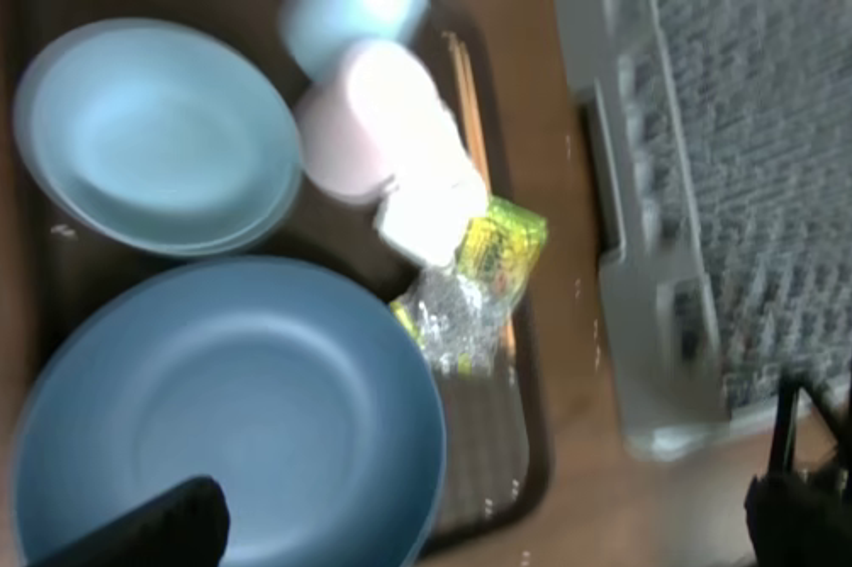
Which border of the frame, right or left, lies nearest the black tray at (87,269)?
Left.
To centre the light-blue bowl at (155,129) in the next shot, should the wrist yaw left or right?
Left.
